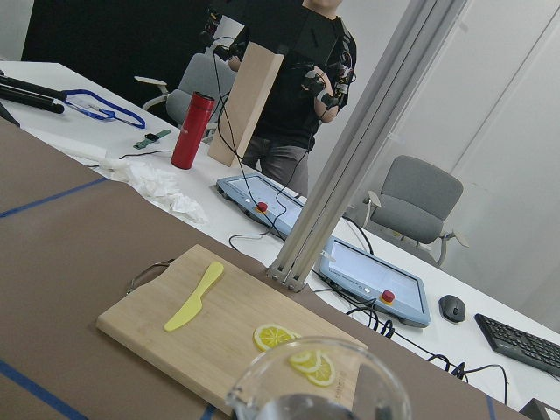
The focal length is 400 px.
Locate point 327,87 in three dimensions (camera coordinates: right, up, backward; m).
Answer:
(0.155, 0.402, -1.346)

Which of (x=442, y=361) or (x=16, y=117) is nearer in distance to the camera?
(x=442, y=361)

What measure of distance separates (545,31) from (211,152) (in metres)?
1.893

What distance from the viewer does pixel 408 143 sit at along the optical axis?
2.437 m

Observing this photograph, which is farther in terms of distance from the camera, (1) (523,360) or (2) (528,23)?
(2) (528,23)

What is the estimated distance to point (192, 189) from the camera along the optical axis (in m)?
1.120

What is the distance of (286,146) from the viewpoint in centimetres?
165.7

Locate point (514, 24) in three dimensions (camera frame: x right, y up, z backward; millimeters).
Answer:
(1219, 959, -2100)

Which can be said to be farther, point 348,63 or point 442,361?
point 348,63

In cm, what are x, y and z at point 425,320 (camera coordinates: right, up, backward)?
(34.8, -27.0, -97.3)

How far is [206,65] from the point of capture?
229.2 cm

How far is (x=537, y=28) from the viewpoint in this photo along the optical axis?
81.85 inches

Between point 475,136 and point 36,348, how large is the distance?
2409 mm

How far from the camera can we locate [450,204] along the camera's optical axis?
7.591ft

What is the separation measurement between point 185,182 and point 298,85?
0.663 metres

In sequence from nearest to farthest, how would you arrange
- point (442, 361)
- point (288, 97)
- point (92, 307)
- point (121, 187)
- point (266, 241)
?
point (92, 307) < point (121, 187) < point (442, 361) < point (266, 241) < point (288, 97)

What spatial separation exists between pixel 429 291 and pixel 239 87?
33.41 inches

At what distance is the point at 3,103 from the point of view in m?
1.073

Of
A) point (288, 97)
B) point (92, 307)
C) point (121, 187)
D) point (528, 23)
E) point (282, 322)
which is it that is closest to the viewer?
point (92, 307)

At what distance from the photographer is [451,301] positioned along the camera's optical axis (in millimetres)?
1121

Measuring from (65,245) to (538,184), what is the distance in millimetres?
2509

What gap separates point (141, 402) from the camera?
0.430m

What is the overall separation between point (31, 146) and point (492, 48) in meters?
2.249
